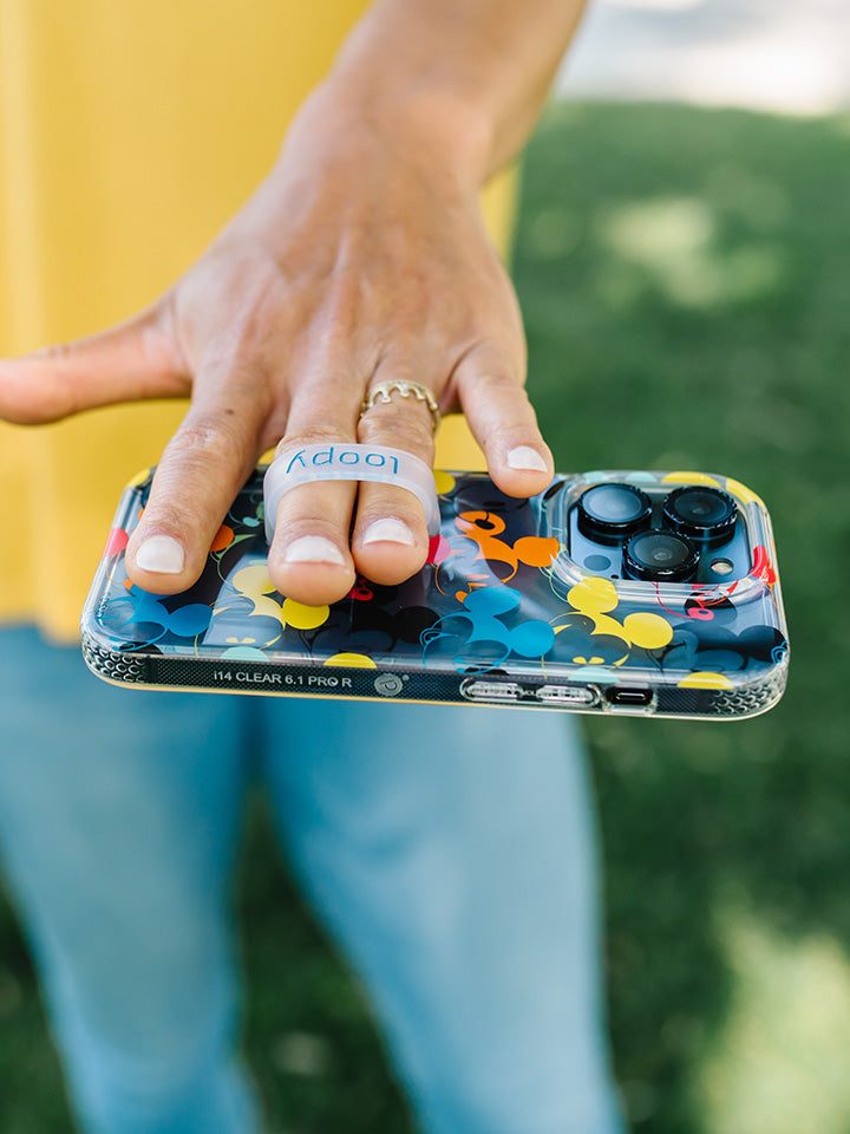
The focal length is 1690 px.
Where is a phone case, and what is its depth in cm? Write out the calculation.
Pixel: (478, 610)
Edges: (82, 624), (780, 600)
Apparent span = sqrt((780 - 82)^2 + (624 - 600)^2) = 698 px
Real span ≈ 14.7 cm
Distance = focal length * real span / apparent span = 1690 * 14.7 / 698 = 35.6 cm
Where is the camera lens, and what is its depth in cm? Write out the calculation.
Pixel: (613, 512)
Edges: (579, 517), (651, 506)
Apparent span = sqrt((651 - 579)^2 + (517 - 506)^2) = 73 px
Real span ≈ 1.7 cm
Distance = focal length * real span / apparent span = 1690 * 1.7 / 73 = 39.4 cm
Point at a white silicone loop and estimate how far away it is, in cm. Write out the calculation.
Pixel: (348, 469)
Edges: (266, 474), (433, 478)
Apparent span = sqrt((433 - 266)^2 + (478 - 474)^2) = 167 px
Real span ≈ 3.5 cm
Distance = focal length * real span / apparent span = 1690 * 3.5 / 167 = 35.4 cm
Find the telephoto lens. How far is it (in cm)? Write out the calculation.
Pixel: (660, 556)
Edges: (623, 554), (698, 560)
Apparent span = sqrt((698 - 623)^2 + (560 - 554)^2) = 75 px
Real span ≈ 1.6 cm
Distance = focal length * real span / apparent span = 1690 * 1.6 / 75 = 36.1 cm
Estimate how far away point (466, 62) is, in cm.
41.3
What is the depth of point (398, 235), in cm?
38.8
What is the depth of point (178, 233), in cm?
46.1
